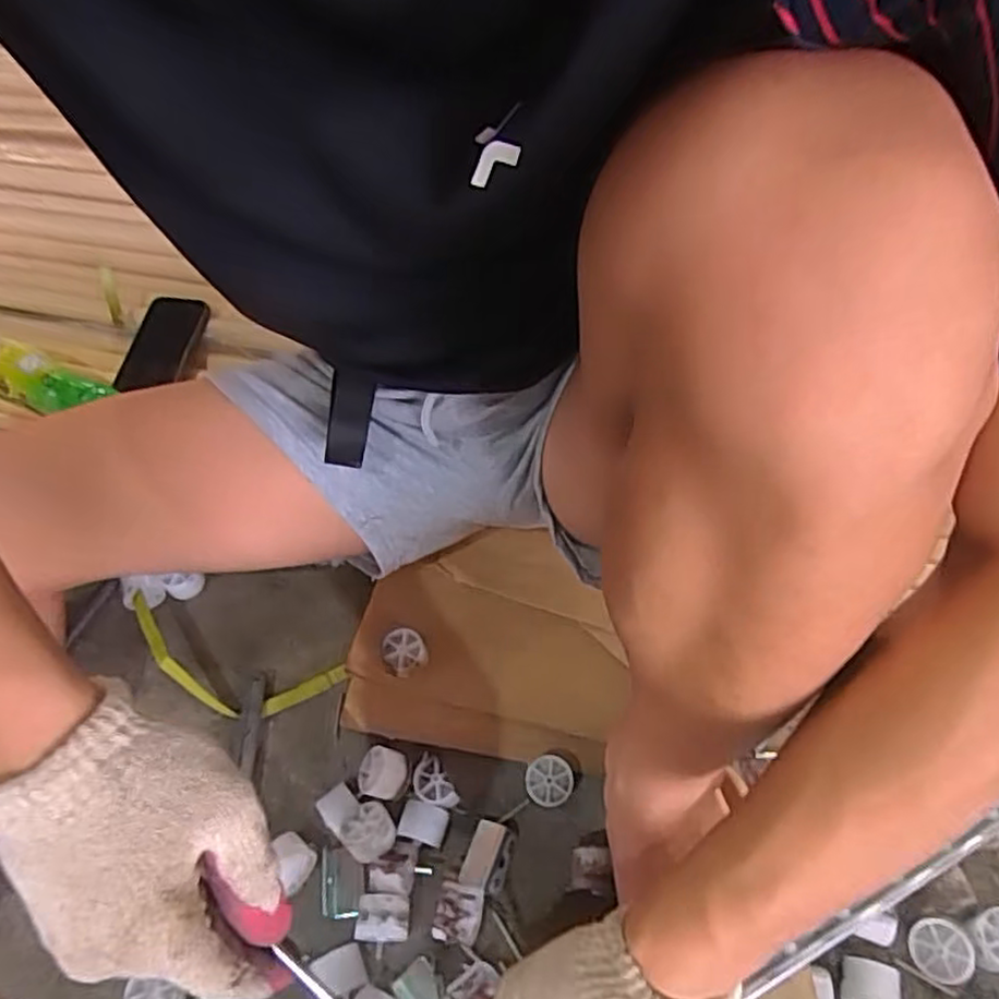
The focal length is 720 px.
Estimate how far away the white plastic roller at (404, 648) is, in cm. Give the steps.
Edge pixels: (404, 627), (404, 675)
Real size ≈ 4.0 cm
Size in pixels = 675 - 627 = 48 px
Distance = focal length × real size / size in pixels = 720 × 4.0 / 48 = 60.0 cm
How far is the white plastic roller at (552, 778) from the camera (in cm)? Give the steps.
Edge pixels: (549, 753), (549, 809)
Real size ≈ 4.2 cm
Size in pixels = 809 - 753 = 56 px
Distance = focal length × real size / size in pixels = 720 × 4.2 / 56 = 54.0 cm
